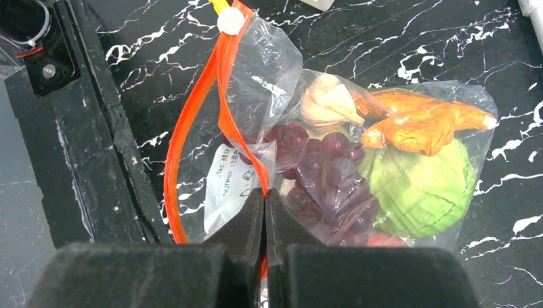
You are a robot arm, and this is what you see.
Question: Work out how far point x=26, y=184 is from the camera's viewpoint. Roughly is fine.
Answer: 38 cm.

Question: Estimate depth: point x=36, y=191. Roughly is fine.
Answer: 38 cm.

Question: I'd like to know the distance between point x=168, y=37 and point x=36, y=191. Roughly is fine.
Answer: 27 cm.

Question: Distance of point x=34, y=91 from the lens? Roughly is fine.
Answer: 39 cm.

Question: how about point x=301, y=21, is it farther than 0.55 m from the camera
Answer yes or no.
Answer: No.

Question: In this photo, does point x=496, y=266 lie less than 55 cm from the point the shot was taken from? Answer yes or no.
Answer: Yes.

